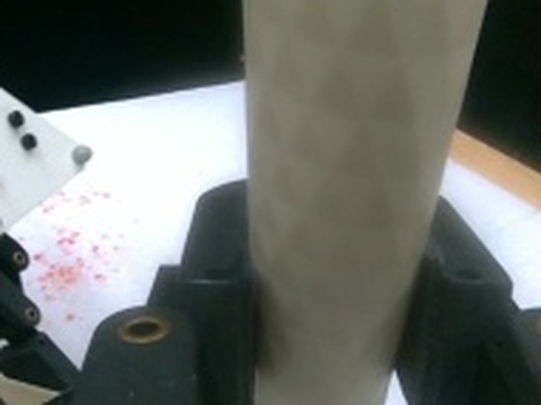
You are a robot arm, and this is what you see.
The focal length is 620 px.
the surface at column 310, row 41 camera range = 6.2 centimeters
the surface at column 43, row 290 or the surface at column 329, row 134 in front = the surface at column 329, row 134
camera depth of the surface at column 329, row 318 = 8.2 centimeters
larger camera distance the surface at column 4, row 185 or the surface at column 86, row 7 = the surface at column 86, row 7
